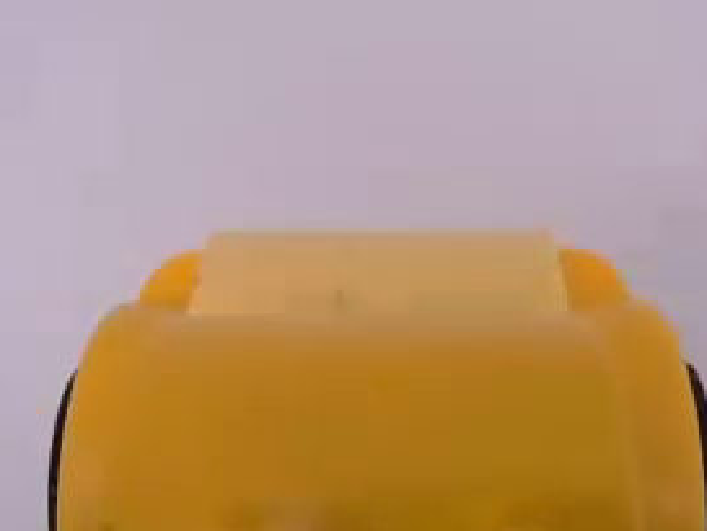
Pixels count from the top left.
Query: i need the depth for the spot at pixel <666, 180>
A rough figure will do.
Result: about 20 centimeters
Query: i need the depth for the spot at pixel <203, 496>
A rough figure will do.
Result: about 7 centimeters
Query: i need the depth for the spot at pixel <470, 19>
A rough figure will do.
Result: about 20 centimeters
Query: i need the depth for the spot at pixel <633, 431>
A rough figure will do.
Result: about 8 centimeters
